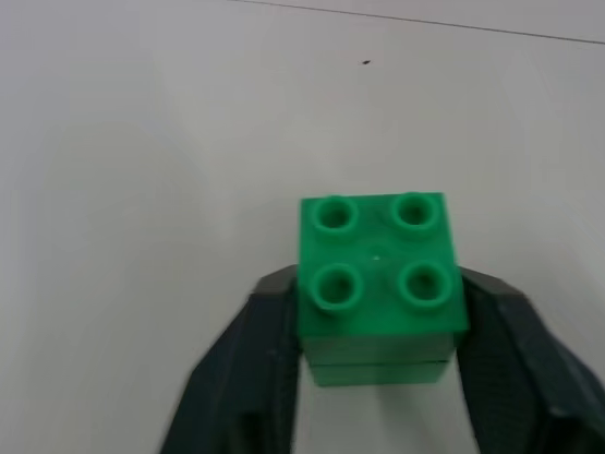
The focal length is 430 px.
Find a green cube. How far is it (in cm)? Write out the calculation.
Location: (378, 273)
Edges: (377, 196), (385, 383)
Size in the image = √((385 - 377)² + (383 - 196)²) = 187 px
Actual size ≈ 4.0 cm
Depth = focal length × actual size / size in the image = 430 × 4.0 / 187 = 9.2 cm
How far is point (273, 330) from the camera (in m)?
0.067
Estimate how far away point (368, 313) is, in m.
0.081
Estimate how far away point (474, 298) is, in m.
0.081
